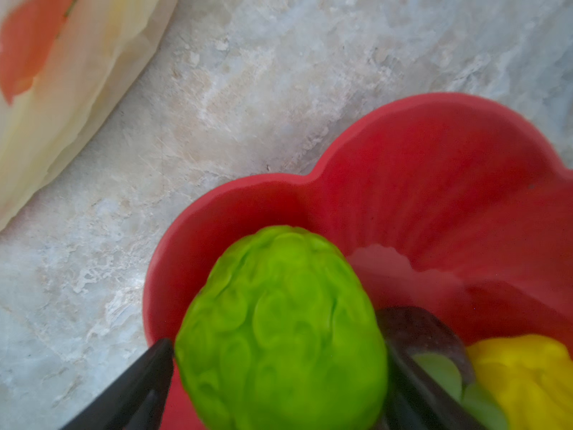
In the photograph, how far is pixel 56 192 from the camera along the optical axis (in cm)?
13.4

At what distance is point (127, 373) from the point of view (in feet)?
0.24

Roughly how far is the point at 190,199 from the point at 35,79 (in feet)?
0.25

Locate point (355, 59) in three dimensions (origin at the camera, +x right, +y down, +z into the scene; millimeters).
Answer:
(36, -76, 127)

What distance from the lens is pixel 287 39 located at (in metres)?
0.12

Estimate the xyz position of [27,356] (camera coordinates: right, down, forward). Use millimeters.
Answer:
(-166, 85, 147)

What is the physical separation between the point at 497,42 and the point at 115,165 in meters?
0.21

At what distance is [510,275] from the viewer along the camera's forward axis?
5.06 inches

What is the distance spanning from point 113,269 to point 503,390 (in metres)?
0.20

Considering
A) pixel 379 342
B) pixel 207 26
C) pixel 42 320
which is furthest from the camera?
pixel 42 320

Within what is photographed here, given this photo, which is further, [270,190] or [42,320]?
[42,320]

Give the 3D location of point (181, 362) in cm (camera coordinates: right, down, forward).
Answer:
(-3.3, 4.4, 7.5)

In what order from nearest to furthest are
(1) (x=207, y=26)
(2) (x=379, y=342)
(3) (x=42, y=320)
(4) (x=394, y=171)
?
(2) (x=379, y=342), (4) (x=394, y=171), (1) (x=207, y=26), (3) (x=42, y=320)

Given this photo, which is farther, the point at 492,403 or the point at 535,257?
the point at 535,257

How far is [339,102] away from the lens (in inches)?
5.11

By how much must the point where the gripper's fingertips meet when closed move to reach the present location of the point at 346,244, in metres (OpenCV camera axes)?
(0.035, -0.035, 0.038)

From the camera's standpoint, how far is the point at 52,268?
0.459 ft

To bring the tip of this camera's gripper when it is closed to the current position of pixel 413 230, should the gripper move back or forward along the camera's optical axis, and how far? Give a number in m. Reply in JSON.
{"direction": "forward", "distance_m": 0.033}

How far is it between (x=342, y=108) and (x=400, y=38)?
1.67 inches

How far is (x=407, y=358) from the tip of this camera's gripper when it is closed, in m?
0.05

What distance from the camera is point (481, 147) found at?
9.0 cm

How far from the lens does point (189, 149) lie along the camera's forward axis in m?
0.13

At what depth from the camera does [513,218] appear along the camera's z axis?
106 mm

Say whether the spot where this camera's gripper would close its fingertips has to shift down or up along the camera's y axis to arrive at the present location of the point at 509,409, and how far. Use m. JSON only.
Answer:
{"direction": "down", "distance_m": 0.019}

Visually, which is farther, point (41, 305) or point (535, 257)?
point (41, 305)

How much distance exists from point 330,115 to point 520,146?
7.8cm

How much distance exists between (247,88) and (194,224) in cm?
7.9
